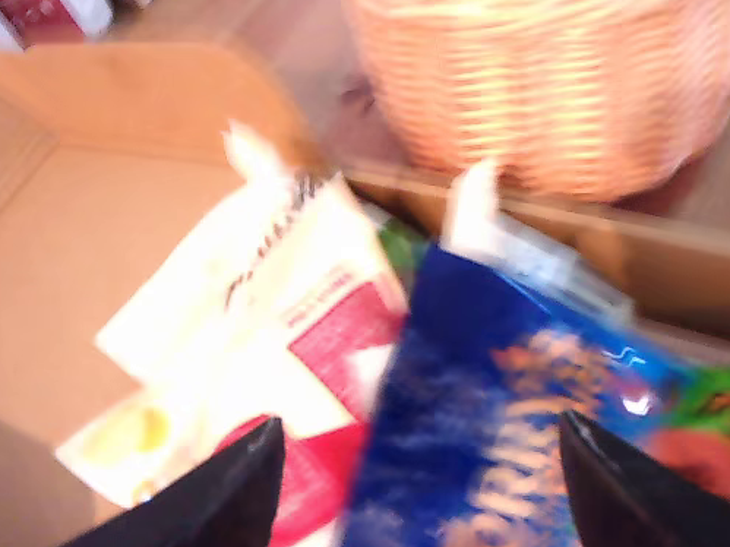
Q1. What's the distance to the blue bag at <505, 503> from the camera position?
A: 0.640 m
B: 0.107 m
C: 0.353 m
D: 0.194 m
A1. D: 0.194 m

Q2. What depth does the camera see pixel <326, 402> at?
A: 1.338 m
B: 0.724 m
C: 0.212 m
D: 0.392 m
A2. C: 0.212 m

Q3. Looking at this photo, what's the depth of pixel <588, 136>?
A: 0.463 m
B: 0.279 m
C: 1.279 m
D: 0.770 m
A3. B: 0.279 m

Q4. Is it the case that pixel <577, 505> is closer to the camera than pixel <604, 152>?
A: Yes
B: No
A4. A: Yes

Q5. Is pixel <563, 223> or is pixel <50, 250> the farther one from the camera?
A: pixel <50, 250>
B: pixel <563, 223>
A5. A: pixel <50, 250>

Q6. What's the distance between pixel <563, 223> and the blue bag at <505, 503>?
A: 0.057 m
B: 0.199 m
C: 0.106 m
A6. C: 0.106 m

Q7. How far does the camera sit from pixel <625, 524>?
A: 0.198 m
B: 0.398 m
C: 0.049 m
D: 0.098 m
A7. D: 0.098 m

